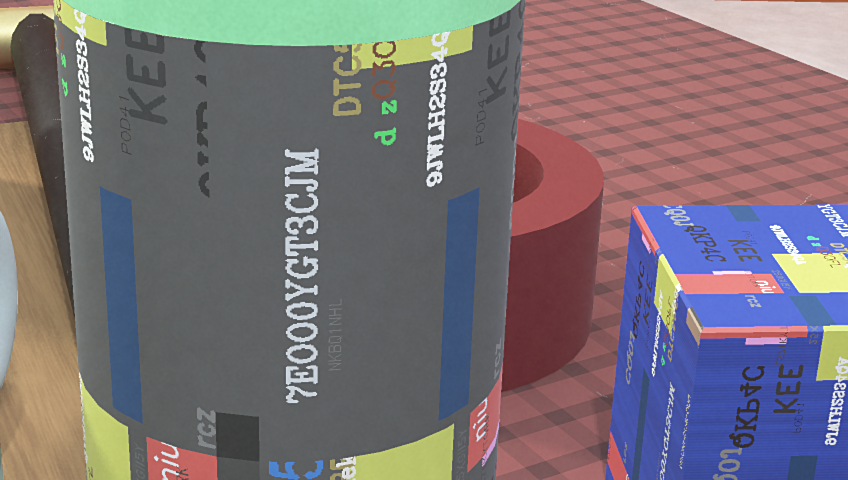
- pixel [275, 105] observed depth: 21.4 centimeters
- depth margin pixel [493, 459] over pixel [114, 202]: 4.1 centimeters
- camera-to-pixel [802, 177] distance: 58.3 centimeters
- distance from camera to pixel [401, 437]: 24.4 centimeters
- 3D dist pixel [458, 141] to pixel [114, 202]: 5.3 centimeters
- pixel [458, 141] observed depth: 22.9 centimeters
